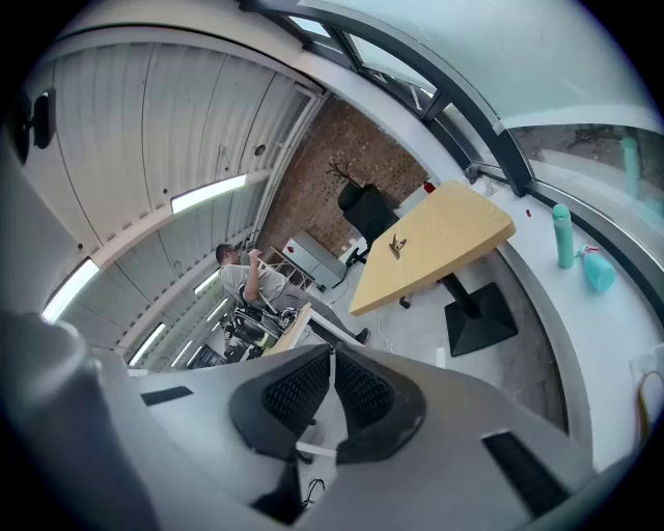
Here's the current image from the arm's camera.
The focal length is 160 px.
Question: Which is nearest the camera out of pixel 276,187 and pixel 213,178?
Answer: Pixel 213,178.

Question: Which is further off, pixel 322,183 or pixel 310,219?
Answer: Pixel 310,219.

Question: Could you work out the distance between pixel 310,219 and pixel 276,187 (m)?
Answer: Roughly 1.10 m.

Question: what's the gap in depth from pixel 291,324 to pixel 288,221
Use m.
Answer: Roughly 2.62 m.

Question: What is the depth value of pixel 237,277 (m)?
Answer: Roughly 1.32 m.

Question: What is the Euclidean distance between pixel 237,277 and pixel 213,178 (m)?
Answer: Roughly 1.94 m.

